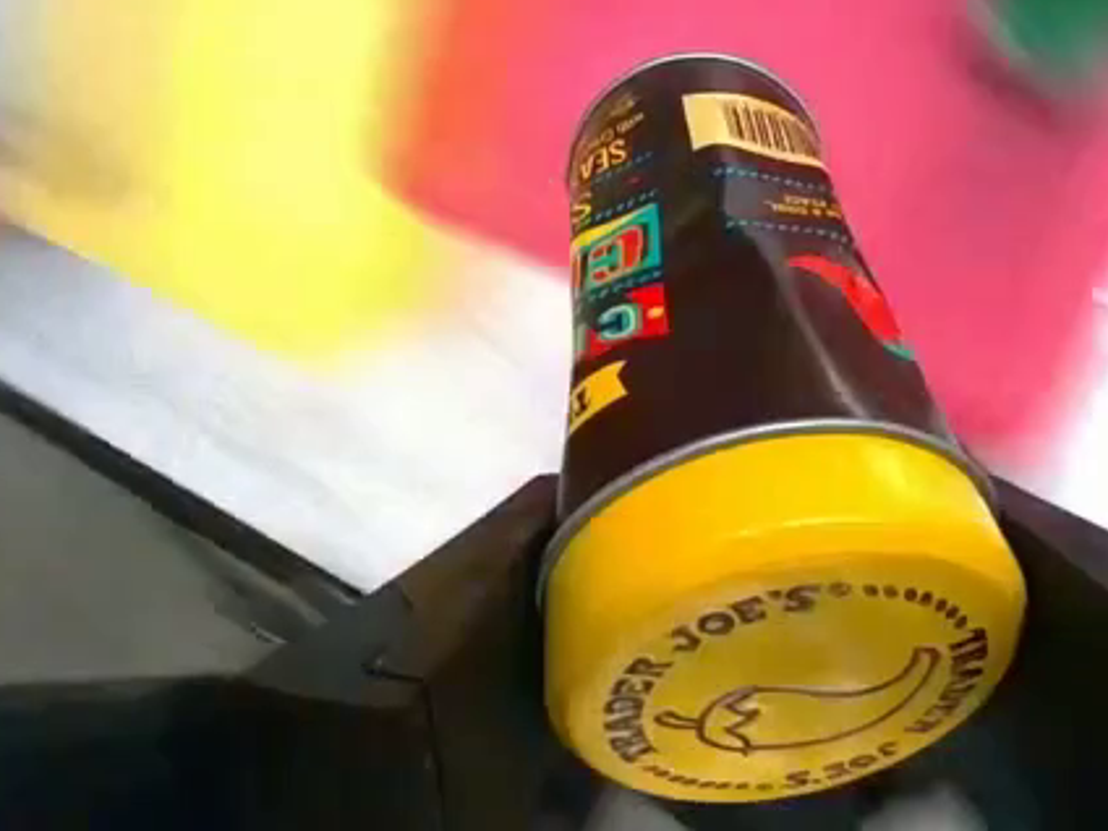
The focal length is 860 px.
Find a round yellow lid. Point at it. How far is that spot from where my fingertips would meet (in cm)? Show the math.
Where the fingertips would meet: pixel (767, 509), depth ~ 10.9 cm
Round yellow lid: pixel (787, 586), depth ~ 7.4 cm
Forward = object depth - fingertip depth = 7.4 - 10.9 = -3.5 cm
Right of the fingertips ~ -0.2 cm
Down from the fingertips ~ 0.1 cm
Distance = sqrt(forward**2 + right**2 + down**2) = sqrt((-3.5)**2 + (-0.2)**2 + 0.1**2) = 3.5 cm
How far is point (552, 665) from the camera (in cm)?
8.2
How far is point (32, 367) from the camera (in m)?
0.510
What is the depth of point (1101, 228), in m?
0.303
